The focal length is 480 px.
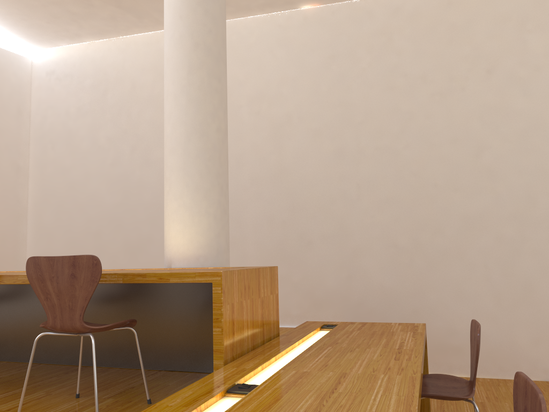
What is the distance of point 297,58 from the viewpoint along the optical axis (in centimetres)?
471

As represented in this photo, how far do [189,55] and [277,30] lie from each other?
6.51 feet

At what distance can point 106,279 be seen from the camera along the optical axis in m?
2.18

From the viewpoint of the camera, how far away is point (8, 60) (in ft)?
17.9

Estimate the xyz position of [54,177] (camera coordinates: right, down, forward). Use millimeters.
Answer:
(-2548, -327, 5517)

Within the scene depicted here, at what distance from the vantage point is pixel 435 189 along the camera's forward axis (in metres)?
4.18

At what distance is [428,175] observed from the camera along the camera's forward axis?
4215 mm

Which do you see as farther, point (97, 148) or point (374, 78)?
point (97, 148)

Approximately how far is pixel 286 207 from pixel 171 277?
260cm

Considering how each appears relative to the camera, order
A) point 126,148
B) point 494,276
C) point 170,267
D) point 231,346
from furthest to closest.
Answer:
point 126,148, point 494,276, point 170,267, point 231,346

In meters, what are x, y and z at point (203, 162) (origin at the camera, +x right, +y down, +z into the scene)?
(-0.45, -0.28, 3.02)

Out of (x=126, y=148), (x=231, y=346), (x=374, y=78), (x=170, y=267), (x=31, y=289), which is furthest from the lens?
(x=126, y=148)

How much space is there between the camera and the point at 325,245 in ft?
14.6

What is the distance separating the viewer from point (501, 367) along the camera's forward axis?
12.8ft

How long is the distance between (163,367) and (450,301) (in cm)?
249

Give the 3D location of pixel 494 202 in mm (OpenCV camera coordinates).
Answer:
(1863, -29, 4024)

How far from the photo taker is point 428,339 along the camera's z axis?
13.4 ft

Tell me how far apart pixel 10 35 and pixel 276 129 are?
3306 millimetres

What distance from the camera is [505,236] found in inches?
156

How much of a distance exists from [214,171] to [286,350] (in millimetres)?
1293

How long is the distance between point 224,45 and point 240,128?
160cm

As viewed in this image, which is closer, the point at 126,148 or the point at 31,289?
the point at 31,289

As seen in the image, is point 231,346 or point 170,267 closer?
point 231,346
